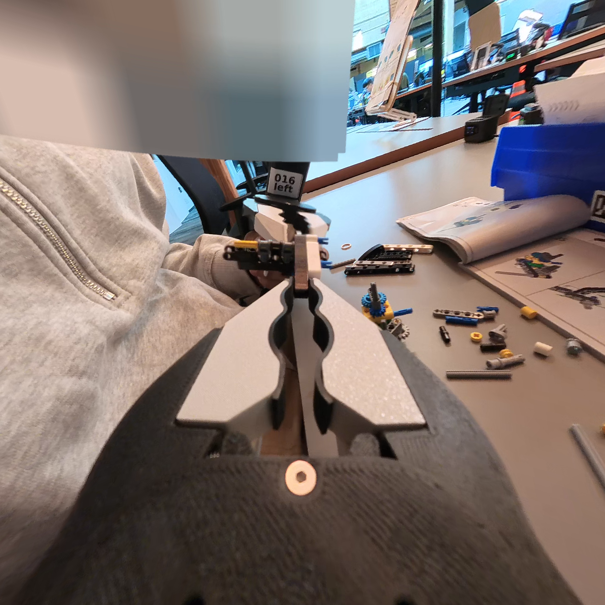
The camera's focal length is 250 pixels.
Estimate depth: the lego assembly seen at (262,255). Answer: About 15.7 cm
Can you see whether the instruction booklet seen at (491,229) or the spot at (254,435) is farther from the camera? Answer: The instruction booklet seen at (491,229)
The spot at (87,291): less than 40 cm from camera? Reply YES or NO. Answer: YES
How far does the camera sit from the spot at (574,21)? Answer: About 212.0 cm
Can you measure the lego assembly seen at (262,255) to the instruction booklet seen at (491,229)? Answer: About 25.9 cm
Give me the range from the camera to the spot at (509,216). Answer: About 27.9 cm
